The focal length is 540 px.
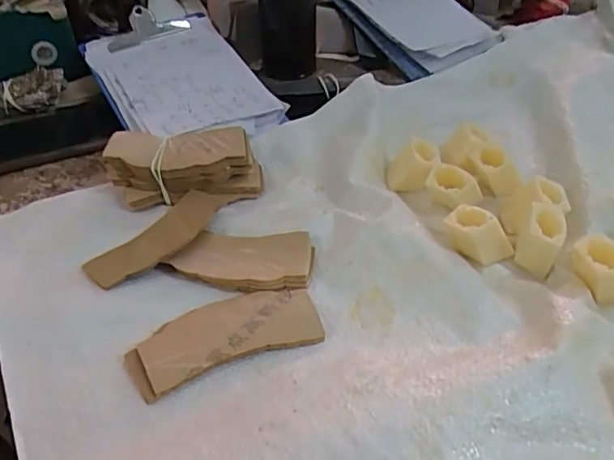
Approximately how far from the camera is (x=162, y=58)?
1.875 feet

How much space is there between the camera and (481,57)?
0.662 m

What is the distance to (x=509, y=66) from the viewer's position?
651 millimetres

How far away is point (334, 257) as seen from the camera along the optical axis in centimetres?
39.8

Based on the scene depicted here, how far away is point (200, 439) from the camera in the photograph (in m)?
0.291

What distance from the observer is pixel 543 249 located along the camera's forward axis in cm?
38.0

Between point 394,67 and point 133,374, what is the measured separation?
48.1 cm

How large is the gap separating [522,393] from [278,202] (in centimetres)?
24.9

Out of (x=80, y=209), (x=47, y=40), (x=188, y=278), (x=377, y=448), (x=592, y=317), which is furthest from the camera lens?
(x=47, y=40)

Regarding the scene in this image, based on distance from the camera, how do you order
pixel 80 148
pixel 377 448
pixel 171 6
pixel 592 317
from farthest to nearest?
pixel 171 6 > pixel 80 148 > pixel 592 317 > pixel 377 448

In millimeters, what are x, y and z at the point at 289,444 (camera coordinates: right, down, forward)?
(-9, 108, 274)

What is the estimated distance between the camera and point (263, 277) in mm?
378

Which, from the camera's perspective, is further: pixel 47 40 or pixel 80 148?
pixel 47 40

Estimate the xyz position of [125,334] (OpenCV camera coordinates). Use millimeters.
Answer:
(-117, 67, 348)

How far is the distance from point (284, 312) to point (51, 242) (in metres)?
0.197

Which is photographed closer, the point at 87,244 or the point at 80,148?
the point at 87,244

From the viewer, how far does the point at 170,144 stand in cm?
45.0

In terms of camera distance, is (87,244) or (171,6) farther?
(171,6)

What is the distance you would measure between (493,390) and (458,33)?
523 millimetres

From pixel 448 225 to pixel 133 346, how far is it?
233 mm

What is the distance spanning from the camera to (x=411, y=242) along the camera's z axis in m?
0.388

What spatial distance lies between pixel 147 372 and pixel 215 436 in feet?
0.195

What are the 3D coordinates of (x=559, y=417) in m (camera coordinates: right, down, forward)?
(0.133, 0.099, 0.285)
